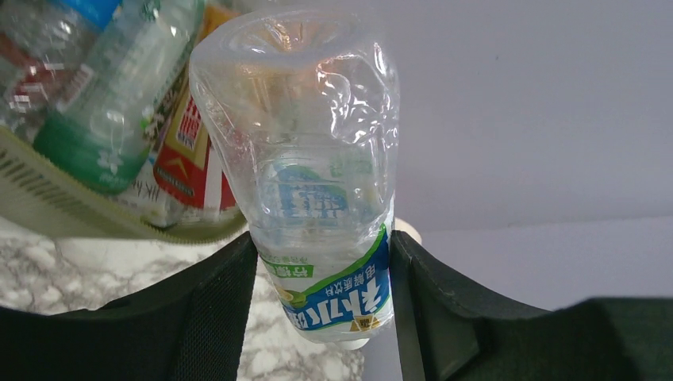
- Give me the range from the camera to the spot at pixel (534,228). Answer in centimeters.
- 90.7 cm
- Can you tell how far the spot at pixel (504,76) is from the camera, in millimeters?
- 456 mm
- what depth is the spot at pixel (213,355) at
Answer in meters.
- 0.091 m
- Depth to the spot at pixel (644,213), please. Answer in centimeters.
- 75.1 cm
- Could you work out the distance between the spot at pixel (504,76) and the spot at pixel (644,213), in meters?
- 0.576 m
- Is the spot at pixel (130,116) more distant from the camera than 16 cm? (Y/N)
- Y
